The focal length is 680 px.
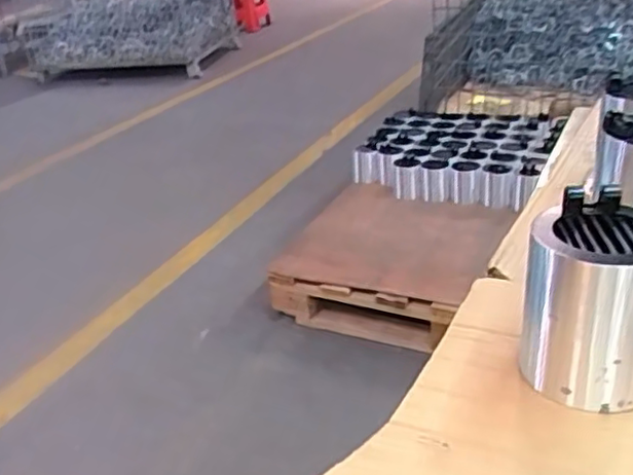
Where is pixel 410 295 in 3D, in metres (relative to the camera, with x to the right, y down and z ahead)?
(0.237, 0.147, 1.740)

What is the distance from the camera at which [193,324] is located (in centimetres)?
198.0

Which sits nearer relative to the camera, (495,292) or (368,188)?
(495,292)

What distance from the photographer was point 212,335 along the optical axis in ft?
6.31

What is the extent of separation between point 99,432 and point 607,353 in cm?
143.1

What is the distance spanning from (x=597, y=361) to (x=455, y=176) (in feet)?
5.88

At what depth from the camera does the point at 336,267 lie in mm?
1852

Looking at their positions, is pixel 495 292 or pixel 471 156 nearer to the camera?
pixel 495 292

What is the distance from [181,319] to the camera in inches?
79.53

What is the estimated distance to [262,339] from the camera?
6.177 ft

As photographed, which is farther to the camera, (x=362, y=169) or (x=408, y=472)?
(x=362, y=169)

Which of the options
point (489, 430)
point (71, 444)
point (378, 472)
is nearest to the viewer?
point (378, 472)

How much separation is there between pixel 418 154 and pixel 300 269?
27.97 inches

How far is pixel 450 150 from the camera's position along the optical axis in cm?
235.6

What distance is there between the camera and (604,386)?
44.3 cm

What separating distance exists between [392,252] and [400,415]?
146.5 cm

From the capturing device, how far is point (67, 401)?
1690mm

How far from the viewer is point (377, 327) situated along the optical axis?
5.966 ft

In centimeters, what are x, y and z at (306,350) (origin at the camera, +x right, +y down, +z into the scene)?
(-2.6, 29.8, 181.4)

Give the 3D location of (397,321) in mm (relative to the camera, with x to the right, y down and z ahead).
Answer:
(209, 218, 1789)

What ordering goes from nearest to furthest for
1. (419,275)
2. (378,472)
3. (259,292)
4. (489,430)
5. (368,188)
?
(378,472)
(489,430)
(419,275)
(259,292)
(368,188)

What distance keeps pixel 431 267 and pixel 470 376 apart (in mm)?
1298

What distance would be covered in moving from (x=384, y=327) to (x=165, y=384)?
1.930 feet
